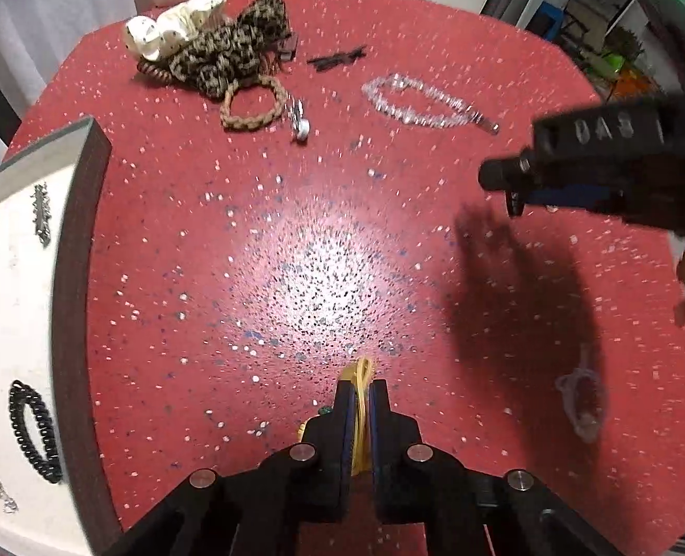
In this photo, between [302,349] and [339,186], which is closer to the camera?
[302,349]

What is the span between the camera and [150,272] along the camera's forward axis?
0.531 ft

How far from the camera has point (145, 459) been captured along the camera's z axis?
12.8 cm

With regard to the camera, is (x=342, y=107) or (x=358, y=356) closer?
(x=358, y=356)

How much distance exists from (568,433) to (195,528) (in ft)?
0.721

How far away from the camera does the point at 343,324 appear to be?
0.165 metres

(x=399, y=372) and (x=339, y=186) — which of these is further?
(x=339, y=186)

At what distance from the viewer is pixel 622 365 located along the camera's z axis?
0.178 m

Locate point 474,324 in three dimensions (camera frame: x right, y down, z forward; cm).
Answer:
(7.6, 2.6, 17.3)

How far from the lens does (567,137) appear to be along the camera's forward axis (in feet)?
0.259

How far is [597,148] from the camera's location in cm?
6.8

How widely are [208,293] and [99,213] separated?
4.27 inches

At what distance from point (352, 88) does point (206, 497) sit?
0.873 ft

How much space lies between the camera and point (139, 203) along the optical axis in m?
0.175

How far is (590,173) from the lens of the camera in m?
0.083

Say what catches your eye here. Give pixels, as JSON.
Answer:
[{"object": "black coil hair tie", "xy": [33, 430]}, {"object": "yellow hair tie", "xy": [360, 373]}]

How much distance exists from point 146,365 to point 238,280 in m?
0.070

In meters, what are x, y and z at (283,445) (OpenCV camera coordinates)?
(-0.030, 0.081, 0.141)
